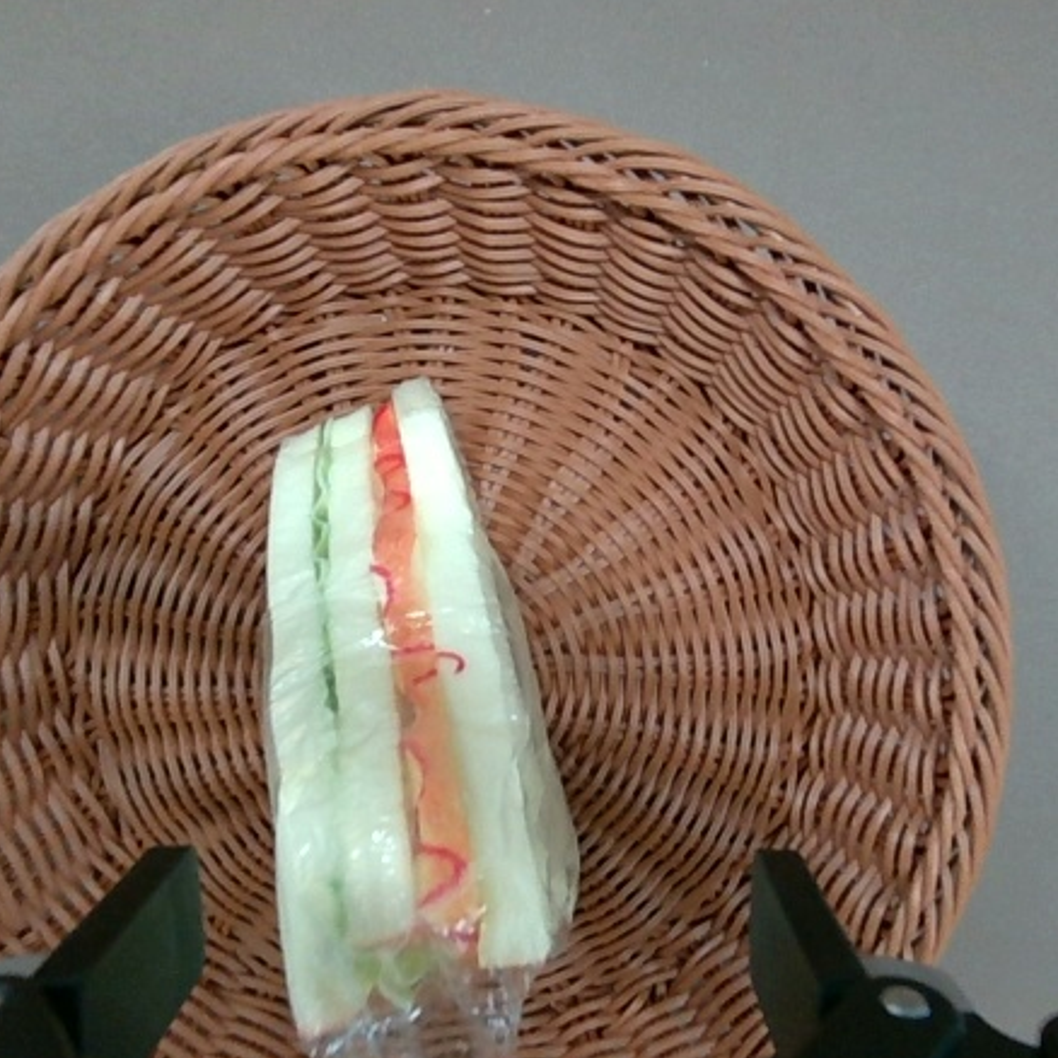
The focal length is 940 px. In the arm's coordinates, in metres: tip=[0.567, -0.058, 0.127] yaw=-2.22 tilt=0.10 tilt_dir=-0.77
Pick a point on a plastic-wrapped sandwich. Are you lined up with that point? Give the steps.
Plastic-wrapped sandwich: pixel (409, 747)
Spot straight below the gripper: (486, 838)
Error right in the image: about -0.015 m
Error up in the image: about 0.015 m
Image right, in the arm's axes = (cos(yaw), sin(yaw)) = (cos(-2.22), sin(-2.22)) = (-0.605, -0.797)
Image up, in the arm's axes = (-sin(yaw), cos(yaw)) = (0.797, -0.605)
Move = error right * image right + error up * image up = -0.015 * (-0.605, -0.797) + 0.015 * (0.797, -0.605) = (0.021, 0.003) m
New position = tip + move = (0.567, -0.058) + (0.021, 0.003) = (0.588, -0.055) m
Distance to move = sqrt(0.021^2 + 0.003^2) = 0.021 m
Lined up (within 0.02 m)? 0.021 >= 0.02, so no
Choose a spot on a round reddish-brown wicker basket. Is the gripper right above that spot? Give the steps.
Round reddish-brown wicker basket: pixel (740, 457)
Spot straight below the gripper: (486, 838)
Error right in the image: about 0.070 m
Error up in the image: about 0.075 m
Image right, in the arm's axes = (cos(yaw), sin(yaw)) = (cos(-2.22), sin(-2.22)) = (-0.605, -0.797)
Image up, in the arm's axes = (-sin(yaw), cos(yaw)) = (0.797, -0.605)
Move = error right * image right + error up * image up = 0.070 * (-0.605, -0.797) + 0.075 * (0.797, -0.605) = (0.017, -0.101) m
New position = tip + move = (0.567, -0.058) + (0.017, -0.101) = (0.584, -0.159) m
Distance to move = sqrt(0.017^2 + (-0.101)^2) = 0.102 m
Lined up (within 0.02 m)? 0.102 >= 0.02, so no
